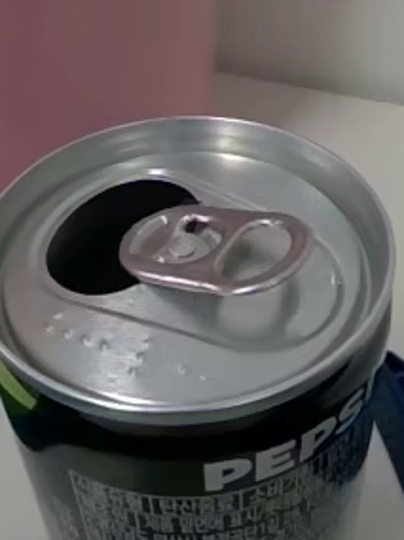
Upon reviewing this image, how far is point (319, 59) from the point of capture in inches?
11.68

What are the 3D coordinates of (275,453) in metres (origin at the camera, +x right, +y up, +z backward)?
(0.008, -0.019, -0.084)

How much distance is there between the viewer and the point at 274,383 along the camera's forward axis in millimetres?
80

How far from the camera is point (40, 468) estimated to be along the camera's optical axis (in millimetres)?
95

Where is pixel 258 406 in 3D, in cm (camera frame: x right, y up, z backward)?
(0.6, -1.4, -7.9)

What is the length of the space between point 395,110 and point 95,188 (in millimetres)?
213

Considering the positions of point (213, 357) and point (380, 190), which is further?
point (380, 190)

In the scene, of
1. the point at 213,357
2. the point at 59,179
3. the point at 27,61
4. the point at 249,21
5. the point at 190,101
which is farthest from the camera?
the point at 249,21

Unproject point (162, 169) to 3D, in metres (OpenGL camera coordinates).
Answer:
(-0.006, 0.015, -0.108)

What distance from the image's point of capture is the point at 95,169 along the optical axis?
10.9 centimetres

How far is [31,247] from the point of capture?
0.097 m

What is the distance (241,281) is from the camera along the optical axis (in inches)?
3.52

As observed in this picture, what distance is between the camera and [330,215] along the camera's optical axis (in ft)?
0.324

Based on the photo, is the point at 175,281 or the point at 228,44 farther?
the point at 228,44

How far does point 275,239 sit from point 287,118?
20.5 cm

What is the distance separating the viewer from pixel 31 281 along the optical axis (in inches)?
3.66

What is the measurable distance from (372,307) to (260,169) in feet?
0.095

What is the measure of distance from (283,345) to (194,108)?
0.543 feet

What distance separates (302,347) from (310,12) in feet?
0.757

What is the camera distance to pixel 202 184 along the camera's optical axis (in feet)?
0.345

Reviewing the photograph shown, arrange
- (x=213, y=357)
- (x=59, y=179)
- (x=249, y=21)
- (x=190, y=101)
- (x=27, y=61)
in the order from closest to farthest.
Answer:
1. (x=213, y=357)
2. (x=59, y=179)
3. (x=27, y=61)
4. (x=190, y=101)
5. (x=249, y=21)

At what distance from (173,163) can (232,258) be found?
0.91 inches

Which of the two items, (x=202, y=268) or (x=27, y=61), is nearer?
(x=202, y=268)
